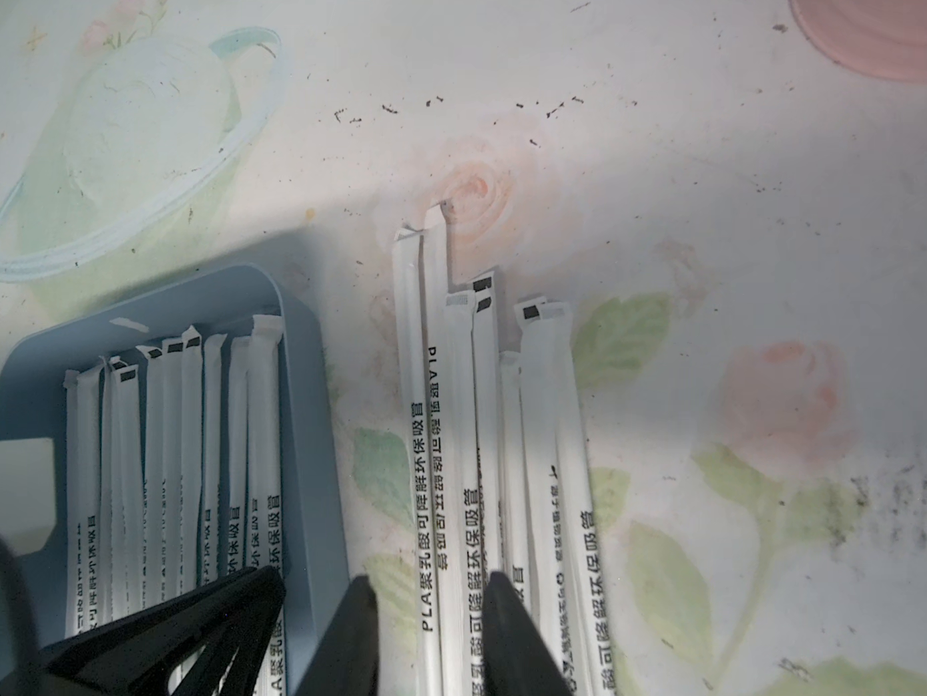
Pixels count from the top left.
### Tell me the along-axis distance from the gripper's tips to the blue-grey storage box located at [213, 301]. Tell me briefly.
About 15.4cm along the axis.

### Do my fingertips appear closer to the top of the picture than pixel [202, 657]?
Yes.

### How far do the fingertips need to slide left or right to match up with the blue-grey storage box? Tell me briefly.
Close to 10.6cm to the left.

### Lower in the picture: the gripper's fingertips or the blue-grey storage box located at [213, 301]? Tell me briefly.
In the picture, the gripper's fingertips appear lower than the blue-grey storage box located at [213, 301].

